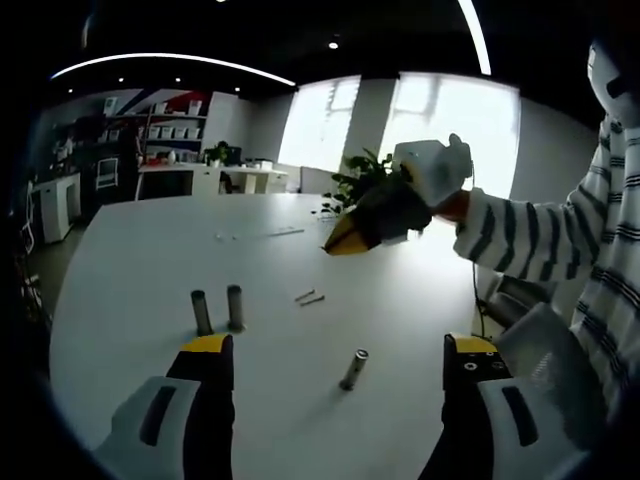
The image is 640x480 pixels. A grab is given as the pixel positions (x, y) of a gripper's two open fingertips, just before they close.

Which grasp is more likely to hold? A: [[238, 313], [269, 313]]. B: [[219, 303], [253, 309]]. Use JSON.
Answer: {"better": "B", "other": "finger_hits_object"}

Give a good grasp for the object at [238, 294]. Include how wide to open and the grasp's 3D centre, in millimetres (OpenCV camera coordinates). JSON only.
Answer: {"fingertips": [[220, 308], [250, 307]], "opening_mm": 41, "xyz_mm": [-130, 84, 246]}

